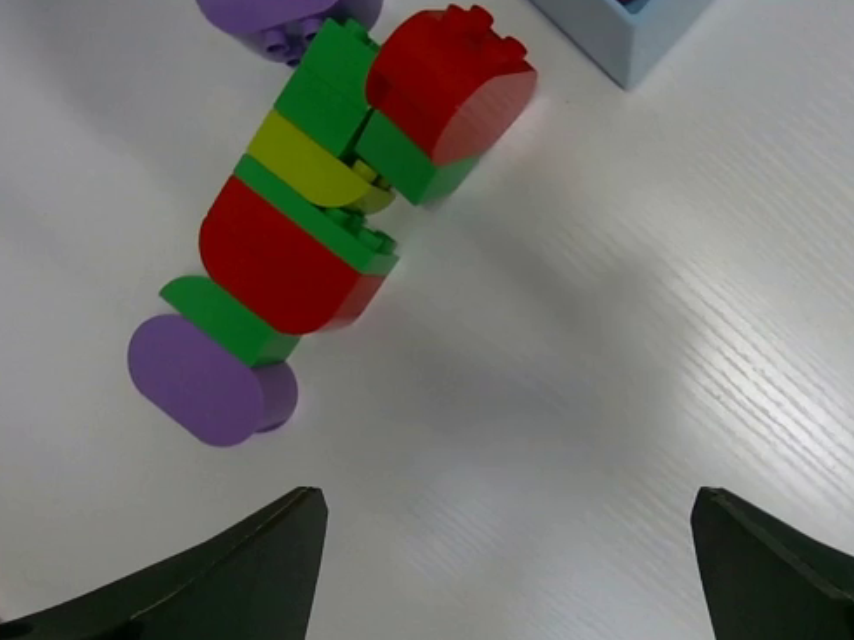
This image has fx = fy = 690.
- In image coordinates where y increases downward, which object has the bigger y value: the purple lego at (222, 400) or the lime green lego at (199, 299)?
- The purple lego.
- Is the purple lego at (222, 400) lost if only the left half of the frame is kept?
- No.
